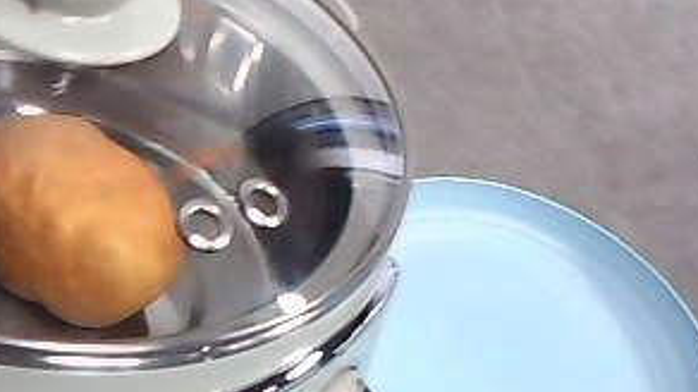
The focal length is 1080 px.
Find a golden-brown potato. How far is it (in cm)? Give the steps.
Location: (65, 213)
Endpoints: (10, 290), (116, 143)
Size in pixels = √((116 − 10)² + (290 − 143)²) = 181 px
True size ≈ 6.4 cm
Distance = focal length × true size ÷ size in pixels = 1080 × 6.4 ÷ 181 = 38.2 cm
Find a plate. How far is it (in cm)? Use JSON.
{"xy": [543, 364], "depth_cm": 51.8}
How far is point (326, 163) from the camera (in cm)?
39.5
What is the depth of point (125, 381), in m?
0.281
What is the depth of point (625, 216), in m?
0.630
